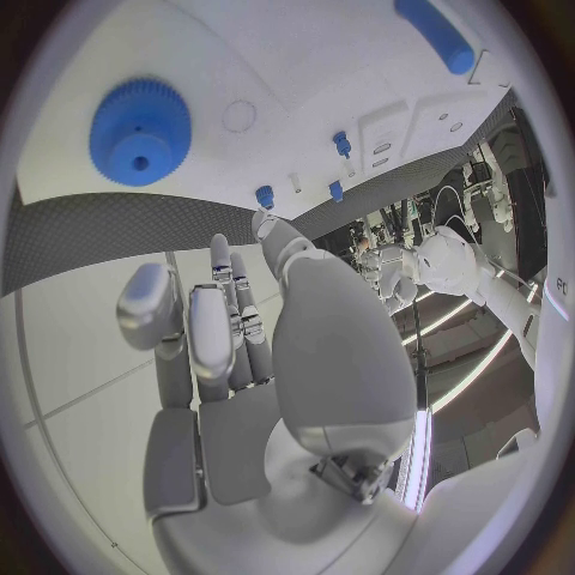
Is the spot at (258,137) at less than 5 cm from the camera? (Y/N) N.
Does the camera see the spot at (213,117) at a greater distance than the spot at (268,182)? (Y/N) N.
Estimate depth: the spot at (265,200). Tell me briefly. Roughly 18.7 cm.
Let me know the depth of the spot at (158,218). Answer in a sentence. It's 14.8 cm away.
